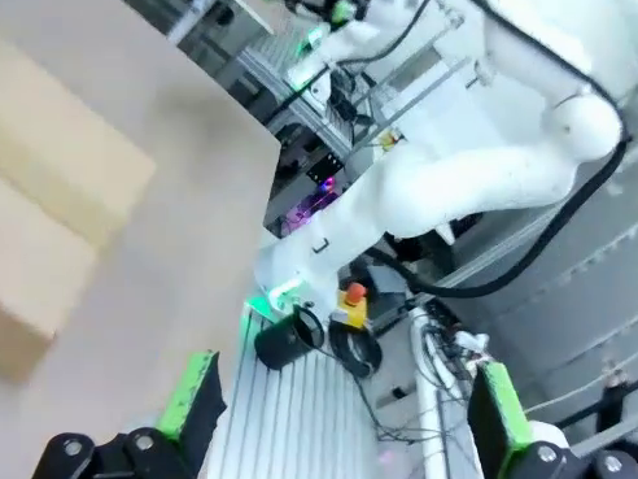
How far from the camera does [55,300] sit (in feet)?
0.99

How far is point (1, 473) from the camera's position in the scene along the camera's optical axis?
0.911 ft

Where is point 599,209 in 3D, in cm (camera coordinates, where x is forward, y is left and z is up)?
(273.6, -186.1, 20.8)

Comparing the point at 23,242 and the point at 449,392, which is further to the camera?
the point at 449,392

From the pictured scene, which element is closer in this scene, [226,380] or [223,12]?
[226,380]

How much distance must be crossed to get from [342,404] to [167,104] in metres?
0.66

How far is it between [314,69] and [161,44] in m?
0.99

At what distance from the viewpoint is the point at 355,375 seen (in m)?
0.98

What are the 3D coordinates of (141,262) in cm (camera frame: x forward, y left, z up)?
(53.0, 21.0, -2.7)

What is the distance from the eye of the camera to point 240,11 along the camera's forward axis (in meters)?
2.77

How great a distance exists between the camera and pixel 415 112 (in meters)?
1.91

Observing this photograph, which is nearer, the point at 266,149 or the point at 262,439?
the point at 262,439

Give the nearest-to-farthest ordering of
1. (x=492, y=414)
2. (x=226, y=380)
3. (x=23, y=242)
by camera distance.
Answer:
(x=492, y=414) < (x=23, y=242) < (x=226, y=380)

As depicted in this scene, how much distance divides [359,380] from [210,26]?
248.1cm

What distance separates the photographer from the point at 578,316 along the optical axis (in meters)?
2.46

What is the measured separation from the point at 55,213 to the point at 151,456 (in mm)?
318

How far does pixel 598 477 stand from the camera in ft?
0.26

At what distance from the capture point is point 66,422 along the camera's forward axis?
13.83 inches

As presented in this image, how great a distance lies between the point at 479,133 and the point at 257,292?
1.40 metres

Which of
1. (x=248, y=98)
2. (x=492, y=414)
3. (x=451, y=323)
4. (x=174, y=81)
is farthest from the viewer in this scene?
(x=248, y=98)

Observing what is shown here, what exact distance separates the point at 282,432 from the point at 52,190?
1.813 feet

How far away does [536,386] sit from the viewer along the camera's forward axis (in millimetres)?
2401

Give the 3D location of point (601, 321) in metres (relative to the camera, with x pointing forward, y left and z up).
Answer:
(2.339, -1.621, -0.458)
